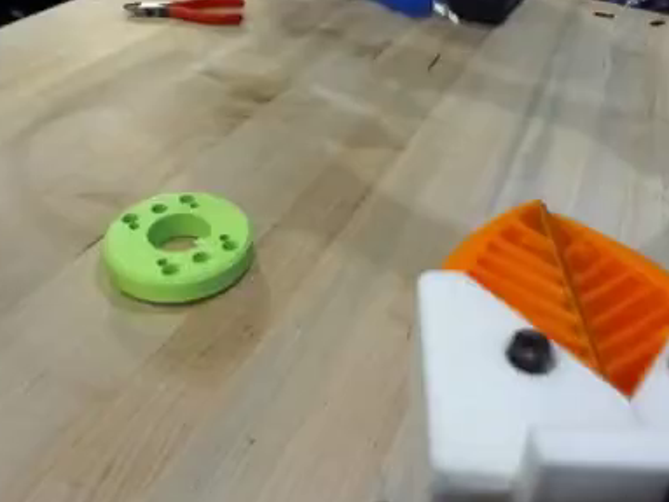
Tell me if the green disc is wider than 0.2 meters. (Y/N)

N

